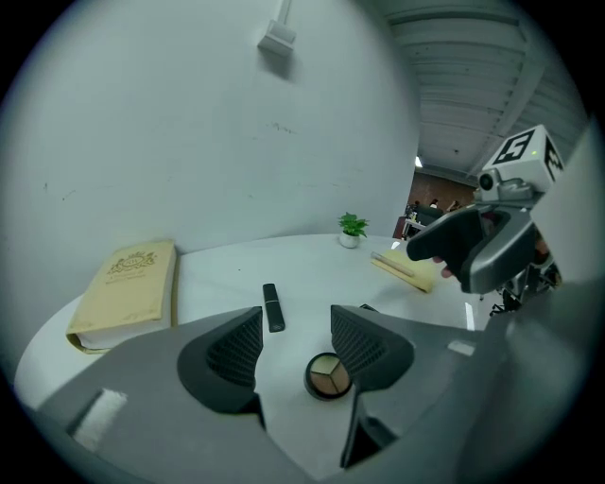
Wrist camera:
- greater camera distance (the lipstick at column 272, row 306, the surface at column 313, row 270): surface at column 313, row 270
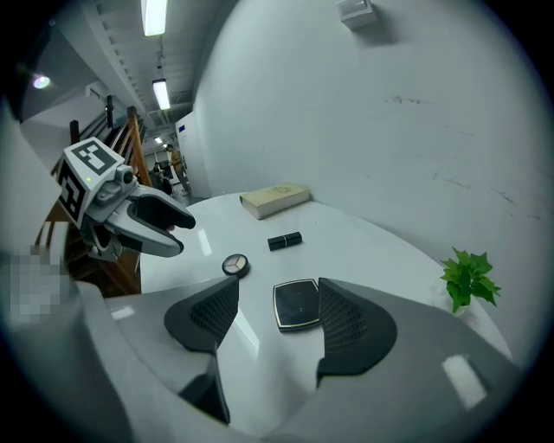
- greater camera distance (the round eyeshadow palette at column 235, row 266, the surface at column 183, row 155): surface at column 183, row 155
